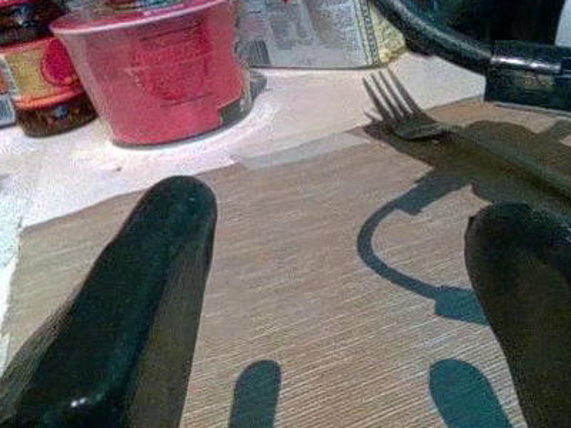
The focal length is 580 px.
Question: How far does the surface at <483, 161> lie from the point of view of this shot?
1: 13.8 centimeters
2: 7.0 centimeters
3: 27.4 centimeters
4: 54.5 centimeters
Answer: 3

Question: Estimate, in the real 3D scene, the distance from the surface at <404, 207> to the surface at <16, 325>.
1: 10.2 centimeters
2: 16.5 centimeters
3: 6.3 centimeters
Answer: 2

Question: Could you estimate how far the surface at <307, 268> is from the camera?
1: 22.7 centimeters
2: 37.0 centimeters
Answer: 1

